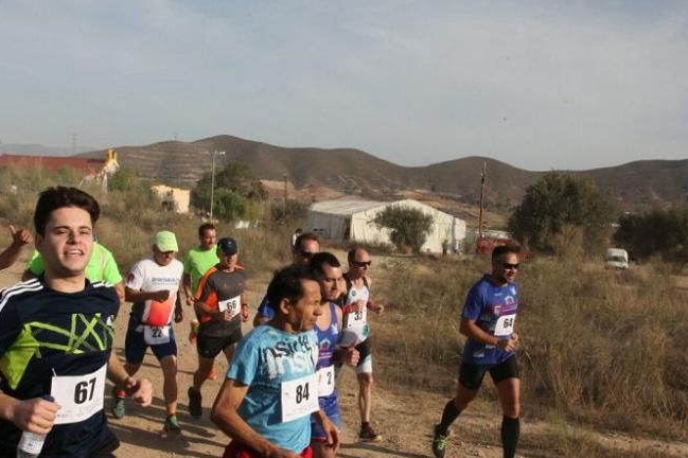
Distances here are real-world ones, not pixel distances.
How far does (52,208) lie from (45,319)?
444 millimetres

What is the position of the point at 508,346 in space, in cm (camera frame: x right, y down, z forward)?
(130, 93, 520)

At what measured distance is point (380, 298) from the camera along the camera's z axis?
50.8 ft

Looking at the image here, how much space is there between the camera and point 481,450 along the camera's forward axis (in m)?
6.20

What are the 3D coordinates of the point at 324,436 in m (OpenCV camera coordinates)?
(-0.12, 1.27, 3.95)

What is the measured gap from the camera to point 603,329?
9930 millimetres

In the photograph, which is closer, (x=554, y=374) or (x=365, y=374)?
(x=365, y=374)

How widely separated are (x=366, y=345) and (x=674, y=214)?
42981 millimetres

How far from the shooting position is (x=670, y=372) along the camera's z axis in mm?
8557

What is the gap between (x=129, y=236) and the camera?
2069cm

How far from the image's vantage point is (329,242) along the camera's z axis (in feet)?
143

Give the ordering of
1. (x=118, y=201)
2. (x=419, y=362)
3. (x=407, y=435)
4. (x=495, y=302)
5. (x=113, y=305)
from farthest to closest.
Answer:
(x=118, y=201) → (x=419, y=362) → (x=407, y=435) → (x=495, y=302) → (x=113, y=305)

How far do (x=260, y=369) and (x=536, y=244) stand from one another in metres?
33.2

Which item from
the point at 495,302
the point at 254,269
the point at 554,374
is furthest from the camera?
the point at 254,269

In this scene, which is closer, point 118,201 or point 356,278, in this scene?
point 356,278

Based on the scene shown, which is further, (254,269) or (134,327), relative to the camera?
(254,269)

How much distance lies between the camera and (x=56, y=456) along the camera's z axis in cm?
246

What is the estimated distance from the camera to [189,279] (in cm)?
697

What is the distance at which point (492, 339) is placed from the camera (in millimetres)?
5211

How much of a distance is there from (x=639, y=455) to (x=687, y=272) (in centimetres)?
3350

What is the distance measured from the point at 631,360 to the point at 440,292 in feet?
22.5

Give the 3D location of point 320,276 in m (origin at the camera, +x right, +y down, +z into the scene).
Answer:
(-0.15, 0.30, 4.13)

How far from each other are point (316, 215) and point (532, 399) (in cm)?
4689
